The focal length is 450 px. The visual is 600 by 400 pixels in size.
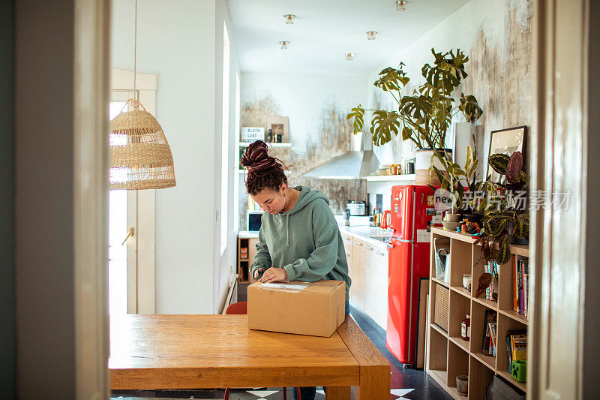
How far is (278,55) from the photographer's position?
19.1 feet

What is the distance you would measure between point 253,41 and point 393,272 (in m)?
3.13

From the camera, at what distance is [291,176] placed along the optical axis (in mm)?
6801

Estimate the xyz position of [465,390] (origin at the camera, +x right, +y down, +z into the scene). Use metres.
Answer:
(1.12, 1.29, 3.02)

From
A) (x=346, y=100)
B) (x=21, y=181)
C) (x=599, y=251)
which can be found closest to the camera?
(x=21, y=181)

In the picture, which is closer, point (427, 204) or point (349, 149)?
point (427, 204)

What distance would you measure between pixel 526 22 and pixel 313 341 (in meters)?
2.69

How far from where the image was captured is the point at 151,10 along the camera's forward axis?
3.27 m

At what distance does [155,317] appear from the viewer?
2.03 m

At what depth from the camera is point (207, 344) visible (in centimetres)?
167

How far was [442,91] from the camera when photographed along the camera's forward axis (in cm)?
382

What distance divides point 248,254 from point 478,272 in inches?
145

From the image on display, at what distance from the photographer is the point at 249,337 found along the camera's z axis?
1744 millimetres

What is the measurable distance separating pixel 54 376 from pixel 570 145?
0.99 metres

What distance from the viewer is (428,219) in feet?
11.9

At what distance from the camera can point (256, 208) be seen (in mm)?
6633

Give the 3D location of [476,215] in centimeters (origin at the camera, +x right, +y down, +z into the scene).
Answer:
(119, 10, 303)

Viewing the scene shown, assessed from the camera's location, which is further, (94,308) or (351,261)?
(351,261)

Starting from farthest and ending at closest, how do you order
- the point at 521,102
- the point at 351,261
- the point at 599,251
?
the point at 351,261 > the point at 521,102 > the point at 599,251

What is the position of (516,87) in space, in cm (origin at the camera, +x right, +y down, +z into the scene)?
(153, -80, 318)

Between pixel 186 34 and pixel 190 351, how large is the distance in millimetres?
2468

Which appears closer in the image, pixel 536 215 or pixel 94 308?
pixel 94 308

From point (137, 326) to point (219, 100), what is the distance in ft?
6.93
